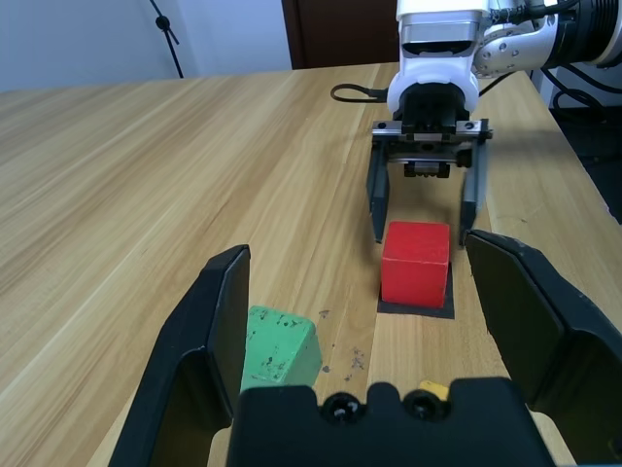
As far as I can tell, the surface at <588, 18> is 29.7 centimetres from the camera.
Looking through the camera, the surface at <92, 91> is about 81.4 centimetres away.
In camera coordinates, the surface at <223, 144> has a depth of 51.2 centimetres.
Along the depth axis, the surface at <491, 310> lies beyond the surface at <595, 441> by 3.4 centimetres.
Along the camera's viewing axis, the surface at <424, 286> is 24.7 centimetres out.
